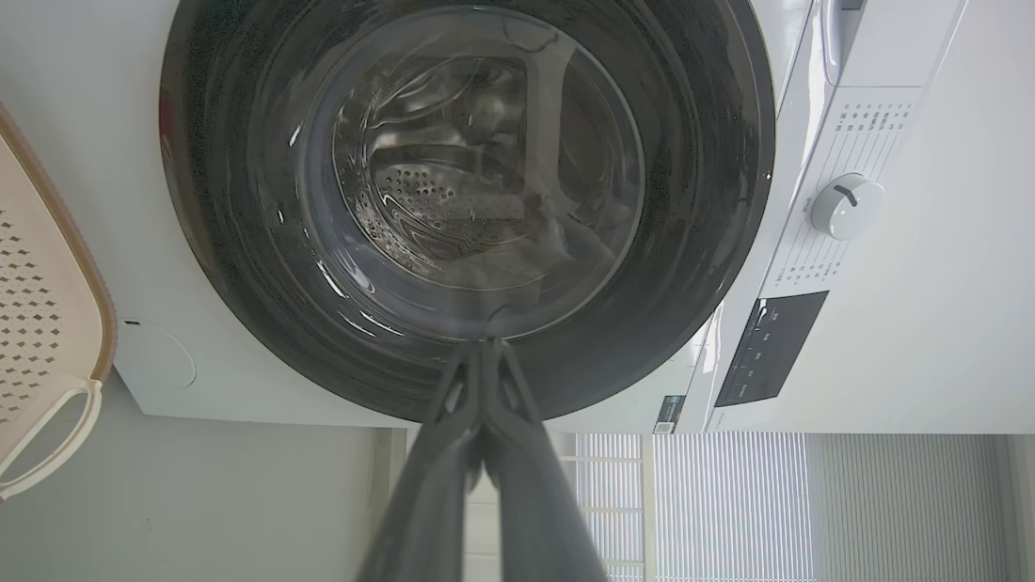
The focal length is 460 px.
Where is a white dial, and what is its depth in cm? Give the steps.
Pixel: (844, 206)
Opposite edges: (825, 233), (866, 177)
Size in the image = √((866 − 825)² + (233 − 177)²) = 69 px
True size ≈ 6.0 cm
Distance from the camera = focal length × true size / size in the image = 460 × 6.0 / 69 = 40.0 cm
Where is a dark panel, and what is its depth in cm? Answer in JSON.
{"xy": [772, 344], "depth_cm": 51.2}
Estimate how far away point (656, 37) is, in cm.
31.4
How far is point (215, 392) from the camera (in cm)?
58.0
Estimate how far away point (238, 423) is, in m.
0.891
